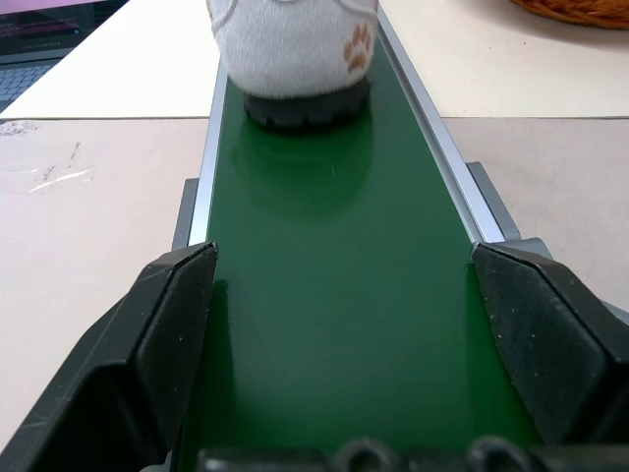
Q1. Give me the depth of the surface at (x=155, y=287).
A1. 71 millimetres

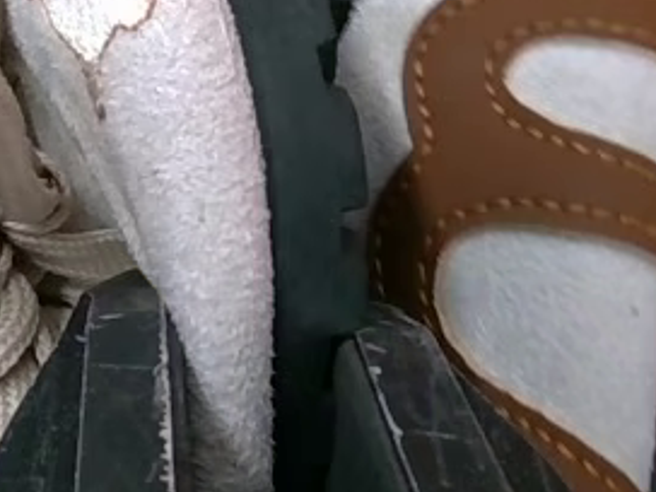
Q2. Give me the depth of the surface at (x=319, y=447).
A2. 88 millimetres

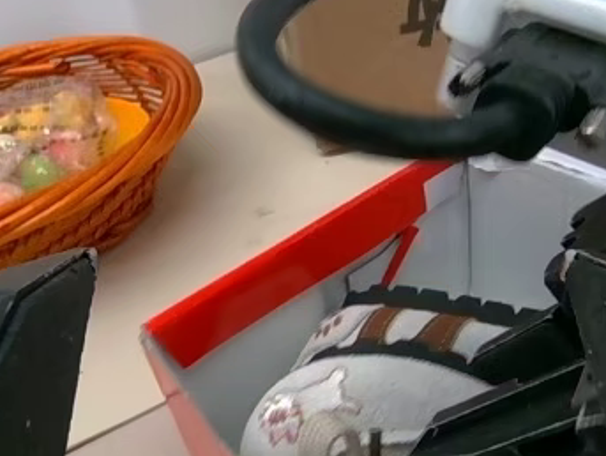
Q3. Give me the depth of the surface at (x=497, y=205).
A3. 279 millimetres

